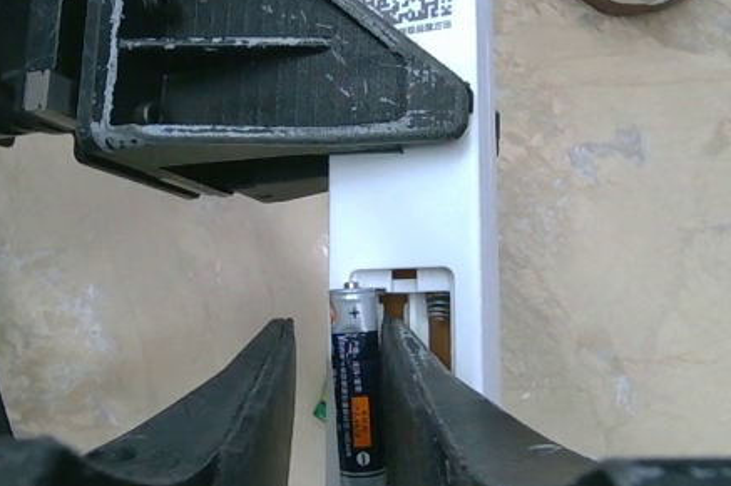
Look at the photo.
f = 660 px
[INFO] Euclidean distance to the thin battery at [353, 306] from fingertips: 0.5 in
